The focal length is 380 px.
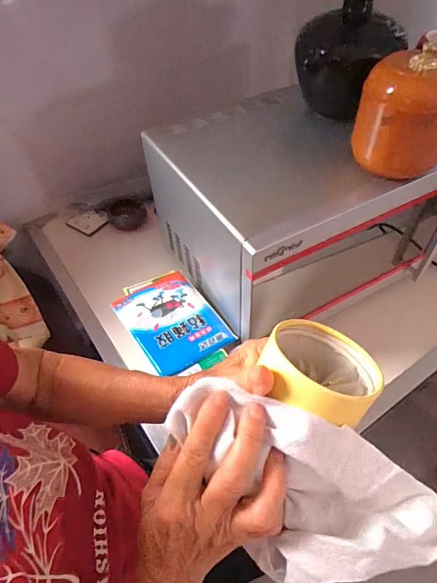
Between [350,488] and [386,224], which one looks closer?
[350,488]

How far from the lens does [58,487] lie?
293mm

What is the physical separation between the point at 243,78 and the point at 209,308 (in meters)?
0.796

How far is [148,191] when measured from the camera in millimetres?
959

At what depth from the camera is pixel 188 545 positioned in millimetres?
252

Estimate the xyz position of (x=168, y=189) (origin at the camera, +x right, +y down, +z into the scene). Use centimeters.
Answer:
(-9.7, -19.5, 74.8)

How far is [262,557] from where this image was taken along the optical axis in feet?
0.938

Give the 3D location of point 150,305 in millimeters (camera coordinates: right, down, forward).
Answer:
(-124, 28, 700)

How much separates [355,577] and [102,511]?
0.701ft

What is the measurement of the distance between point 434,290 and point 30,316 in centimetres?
85.0

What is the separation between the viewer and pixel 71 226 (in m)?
0.967

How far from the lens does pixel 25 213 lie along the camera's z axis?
986mm

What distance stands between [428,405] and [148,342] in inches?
36.21

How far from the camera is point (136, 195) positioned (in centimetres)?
96.0

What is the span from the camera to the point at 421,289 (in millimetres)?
823

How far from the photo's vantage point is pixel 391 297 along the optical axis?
2.771ft

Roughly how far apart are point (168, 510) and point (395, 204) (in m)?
0.528

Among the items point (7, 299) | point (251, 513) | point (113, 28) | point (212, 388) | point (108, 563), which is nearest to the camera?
point (251, 513)

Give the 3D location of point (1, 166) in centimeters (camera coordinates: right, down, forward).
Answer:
(-55.1, -31.5, 99.7)

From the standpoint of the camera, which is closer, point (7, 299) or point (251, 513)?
point (251, 513)

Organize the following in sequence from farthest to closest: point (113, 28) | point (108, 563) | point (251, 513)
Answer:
point (113, 28)
point (108, 563)
point (251, 513)

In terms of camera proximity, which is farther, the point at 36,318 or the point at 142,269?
the point at 142,269

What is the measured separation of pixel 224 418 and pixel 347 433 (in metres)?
0.083
